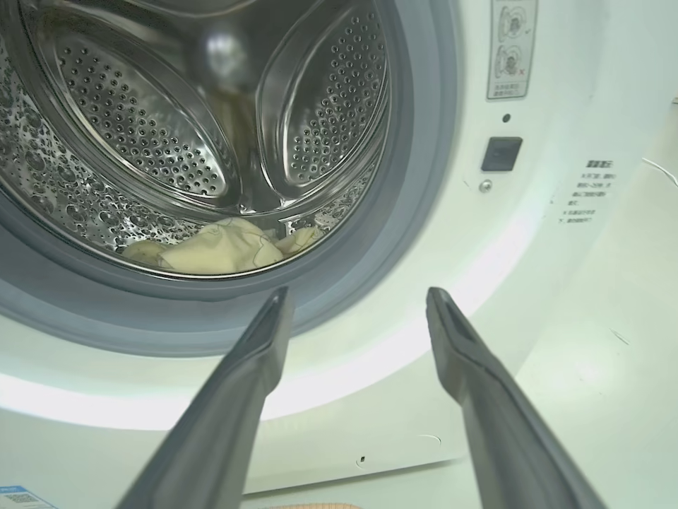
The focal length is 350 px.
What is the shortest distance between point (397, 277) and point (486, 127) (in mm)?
128

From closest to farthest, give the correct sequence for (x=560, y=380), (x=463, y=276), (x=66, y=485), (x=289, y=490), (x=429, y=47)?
1. (x=429, y=47)
2. (x=463, y=276)
3. (x=66, y=485)
4. (x=289, y=490)
5. (x=560, y=380)

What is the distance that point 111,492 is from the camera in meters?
0.40

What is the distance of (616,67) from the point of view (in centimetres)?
17.1

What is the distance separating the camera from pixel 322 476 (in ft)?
1.54

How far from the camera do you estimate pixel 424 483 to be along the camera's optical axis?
49.6cm

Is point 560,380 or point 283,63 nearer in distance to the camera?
point 283,63

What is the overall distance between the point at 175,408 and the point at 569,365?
27.08 inches

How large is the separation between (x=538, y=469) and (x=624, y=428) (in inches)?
28.78

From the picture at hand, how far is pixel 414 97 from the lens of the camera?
0.18m

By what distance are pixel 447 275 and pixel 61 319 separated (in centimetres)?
28.5

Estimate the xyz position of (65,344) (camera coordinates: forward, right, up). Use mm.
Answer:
(268, -205, -68)

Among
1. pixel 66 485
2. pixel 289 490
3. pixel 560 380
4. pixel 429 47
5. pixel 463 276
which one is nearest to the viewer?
pixel 429 47

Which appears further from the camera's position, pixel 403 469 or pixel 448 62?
pixel 403 469

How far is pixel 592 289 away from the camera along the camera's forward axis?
0.83 m

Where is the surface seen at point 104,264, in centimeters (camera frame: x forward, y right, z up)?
(30.4, -20.0, -0.8)

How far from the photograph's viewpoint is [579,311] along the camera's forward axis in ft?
2.52

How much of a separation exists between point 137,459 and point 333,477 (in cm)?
25.1

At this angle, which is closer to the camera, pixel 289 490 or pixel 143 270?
pixel 143 270

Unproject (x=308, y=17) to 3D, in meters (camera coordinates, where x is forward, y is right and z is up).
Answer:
(0.431, -0.038, 0.301)

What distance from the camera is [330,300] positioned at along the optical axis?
0.907 ft

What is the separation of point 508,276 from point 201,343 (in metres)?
0.25

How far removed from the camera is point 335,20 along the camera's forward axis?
0.44 metres
